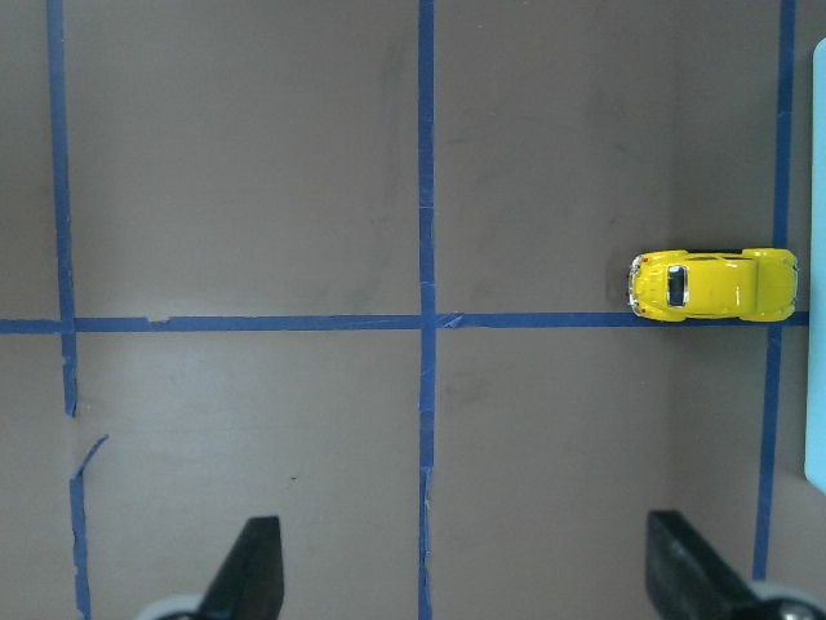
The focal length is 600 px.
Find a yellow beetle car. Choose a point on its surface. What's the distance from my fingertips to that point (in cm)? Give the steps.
Where the fingertips would meet: pixel (459, 526), depth: about 16.0 cm
Yellow beetle car: pixel (675, 284), depth: about 37.6 cm
Forward = object depth - fingertip depth = 37.6 - 16.0 = 21.6 cm
Right of the fingertips: about 15.1 cm
Down from the fingertips: about -7.3 cm
Total distance = sqrt(forward^2 + right^2 + down^2) = sqrt(21.6^2 + 15.1^2 + (-7.3)^2) = 27.3 cm
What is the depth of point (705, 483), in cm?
42.5
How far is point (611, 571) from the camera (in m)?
0.431
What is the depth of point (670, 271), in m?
0.378
